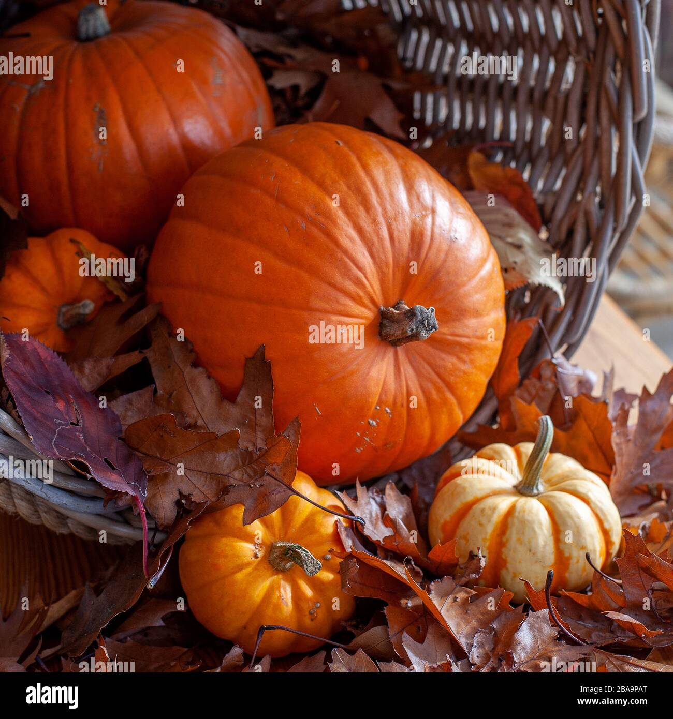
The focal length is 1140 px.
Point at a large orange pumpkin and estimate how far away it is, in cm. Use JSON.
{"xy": [337, 293], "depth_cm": 57.7}
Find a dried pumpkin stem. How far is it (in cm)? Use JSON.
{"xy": [537, 459], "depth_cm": 57.9}
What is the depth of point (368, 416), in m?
0.594
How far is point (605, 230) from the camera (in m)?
0.651
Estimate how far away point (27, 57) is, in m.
0.662
